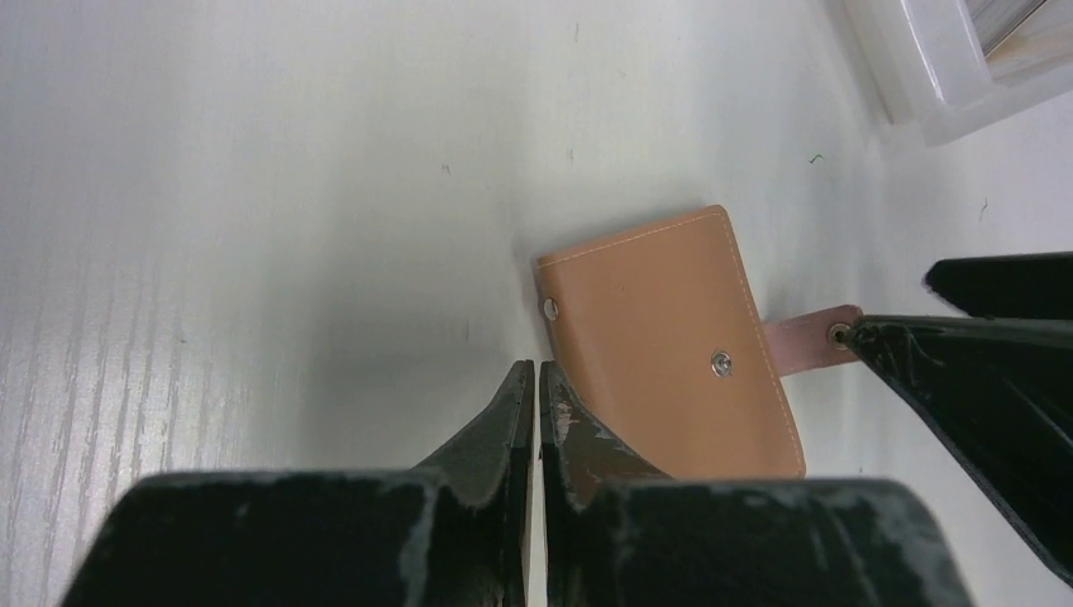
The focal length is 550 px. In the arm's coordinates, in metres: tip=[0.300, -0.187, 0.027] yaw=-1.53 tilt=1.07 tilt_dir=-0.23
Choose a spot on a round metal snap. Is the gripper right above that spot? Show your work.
Round metal snap: pixel (720, 359)
Where the gripper would land: (510, 373)
Error right in the image ~ 0.068 m
Error up in the image ~ 0.003 m
Image right, in the arm's axes = (cos(yaw), sin(yaw)) = (cos(-1.53), sin(-1.53)) = (0.041, -0.999)
Image up, in the arm's axes = (-sin(yaw), cos(yaw)) = (0.999, 0.041)
Move = error right * image right + error up * image up = 0.068 * (0.041, -0.999) + 0.003 * (0.999, 0.041) = (0.006, -0.068) m
Target = tip + move = (0.300, -0.187) + (0.006, -0.068) = (0.306, -0.255) m
Distance to move = sqrt(0.006**2 + (-0.068)**2) = 0.068 m
Lined up (within 0.02 m)? 0.068 >= 0.02, so no
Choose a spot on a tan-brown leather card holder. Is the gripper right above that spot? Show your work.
Tan-brown leather card holder: pixel (649, 309)
Where the gripper would land: (510, 373)
Error right in the image ~ 0.040 m
Error up in the image ~ 0.019 m
Image right, in the arm's axes = (cos(yaw), sin(yaw)) = (cos(-1.53), sin(-1.53)) = (0.041, -0.999)
Image up, in the arm's axes = (-sin(yaw), cos(yaw)) = (0.999, 0.041)
Move = error right * image right + error up * image up = 0.040 * (0.041, -0.999) + 0.019 * (0.999, 0.041) = (0.021, -0.039) m
Target = tip + move = (0.300, -0.187) + (0.021, -0.039) = (0.321, -0.226) m
Distance to move = sqrt(0.021**2 + (-0.039)**2) = 0.044 m
Lined up (within 0.02 m)? 0.044 >= 0.02, so no
